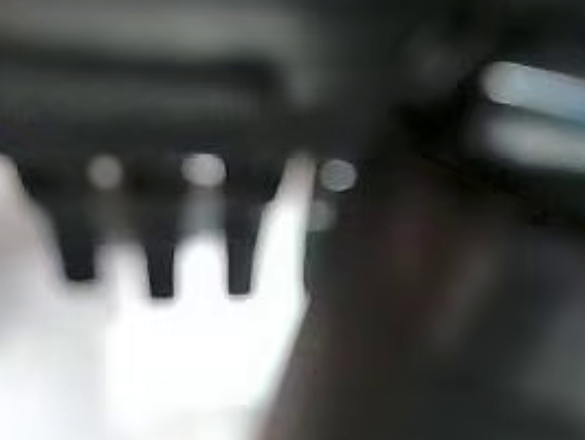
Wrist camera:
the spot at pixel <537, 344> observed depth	4.9 cm
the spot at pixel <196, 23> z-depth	5.2 cm
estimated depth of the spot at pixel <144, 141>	6.6 cm
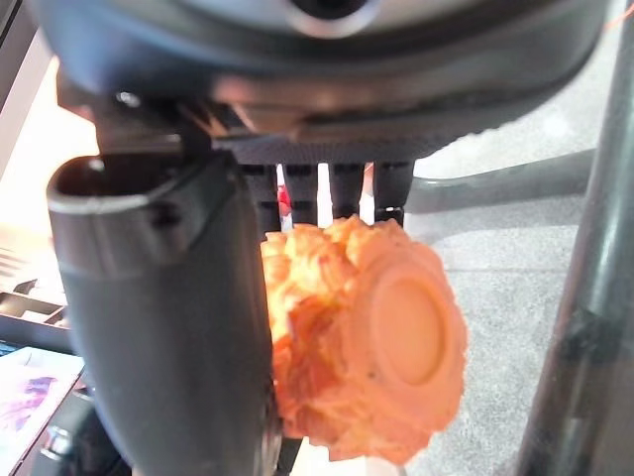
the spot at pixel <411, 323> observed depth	8.6 cm
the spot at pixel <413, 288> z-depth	9.0 cm
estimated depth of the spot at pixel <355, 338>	7.8 cm
